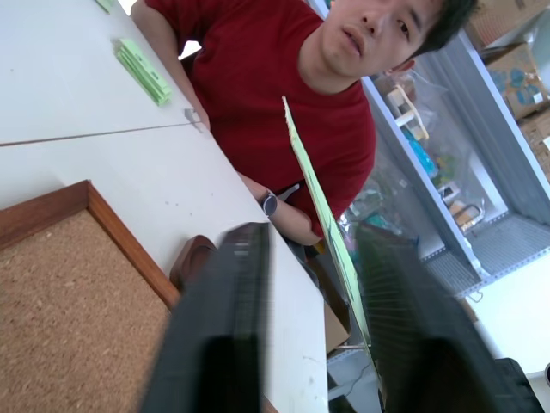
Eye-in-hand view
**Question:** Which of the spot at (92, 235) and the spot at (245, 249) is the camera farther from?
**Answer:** The spot at (92, 235)

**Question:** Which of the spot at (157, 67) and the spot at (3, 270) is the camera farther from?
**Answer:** The spot at (157, 67)

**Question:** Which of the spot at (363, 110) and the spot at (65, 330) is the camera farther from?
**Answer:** The spot at (363, 110)

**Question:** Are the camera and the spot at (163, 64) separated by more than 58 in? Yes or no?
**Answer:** No

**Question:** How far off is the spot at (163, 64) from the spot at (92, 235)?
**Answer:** 21.0 in

